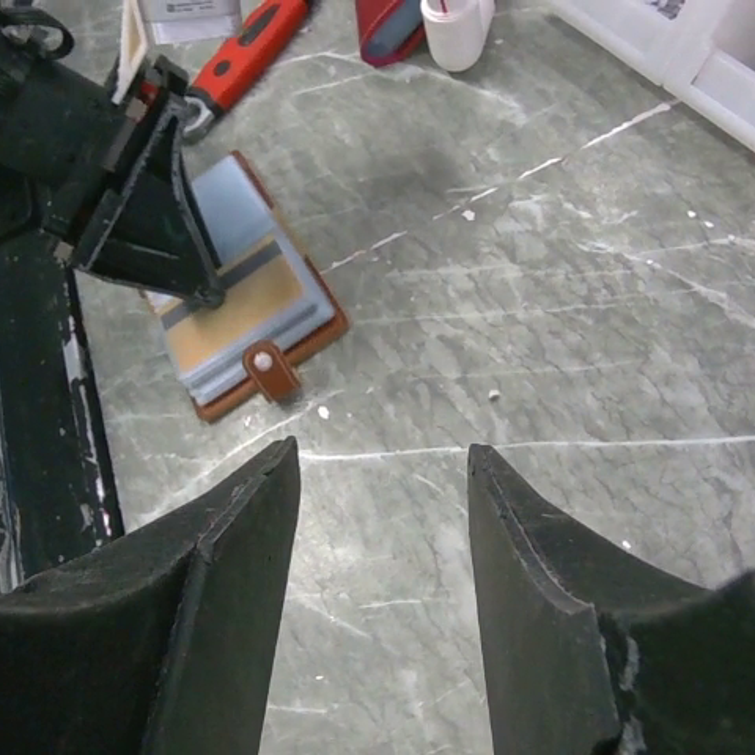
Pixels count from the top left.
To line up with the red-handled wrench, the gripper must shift left.
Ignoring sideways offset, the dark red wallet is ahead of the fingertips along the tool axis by 36.5 centimetres.
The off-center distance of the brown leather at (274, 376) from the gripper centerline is 6.7 centimetres to the left.
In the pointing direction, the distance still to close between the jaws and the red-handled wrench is 39.1 centimetres.
